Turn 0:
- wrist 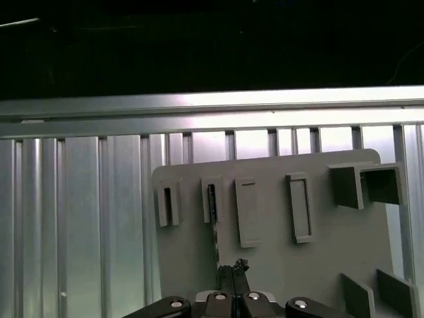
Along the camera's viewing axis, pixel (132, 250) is 23.8 centimeters out.
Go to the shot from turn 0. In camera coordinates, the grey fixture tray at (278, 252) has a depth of 23.3 centimeters.
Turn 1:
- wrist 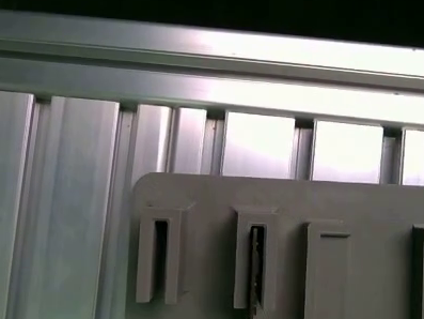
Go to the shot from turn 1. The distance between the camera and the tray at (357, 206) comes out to 17.9 centimeters.
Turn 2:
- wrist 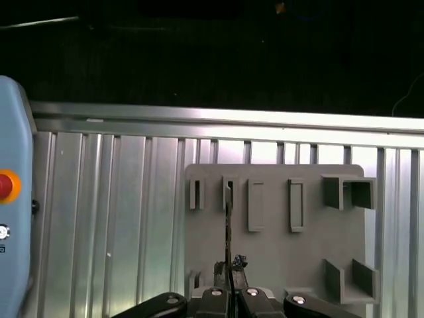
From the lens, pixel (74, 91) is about 110.6 centimeters away.
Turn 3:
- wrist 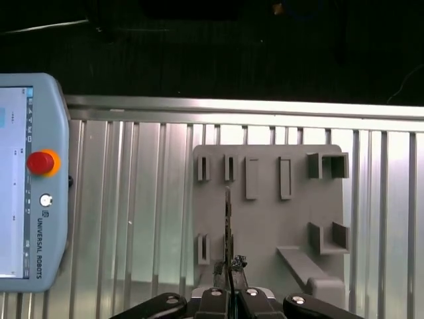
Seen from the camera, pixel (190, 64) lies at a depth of 115.8 centimeters.
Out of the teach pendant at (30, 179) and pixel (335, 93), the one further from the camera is pixel (335, 93).
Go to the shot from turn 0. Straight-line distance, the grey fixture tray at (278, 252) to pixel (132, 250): 13.1 centimeters.
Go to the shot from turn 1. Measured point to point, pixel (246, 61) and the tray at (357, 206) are 7.9 centimeters apart.
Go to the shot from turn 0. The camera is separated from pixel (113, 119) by 24.4 centimeters.
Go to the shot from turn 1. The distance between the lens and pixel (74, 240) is 18.4 centimeters.
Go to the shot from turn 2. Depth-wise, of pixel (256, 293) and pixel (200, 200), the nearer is pixel (256, 293).
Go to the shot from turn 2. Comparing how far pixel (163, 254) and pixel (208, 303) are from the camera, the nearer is pixel (208, 303).
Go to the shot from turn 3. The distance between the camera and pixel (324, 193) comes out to 36.3 centimeters.
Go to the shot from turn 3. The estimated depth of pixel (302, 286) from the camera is 25.2 centimeters.
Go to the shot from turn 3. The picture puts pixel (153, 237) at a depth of 37.6 centimeters.
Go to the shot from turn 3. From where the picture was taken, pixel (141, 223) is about 37.7 centimeters away.
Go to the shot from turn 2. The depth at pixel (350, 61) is 108.2 centimeters.
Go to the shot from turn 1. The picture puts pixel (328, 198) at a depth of 17.9 centimeters.
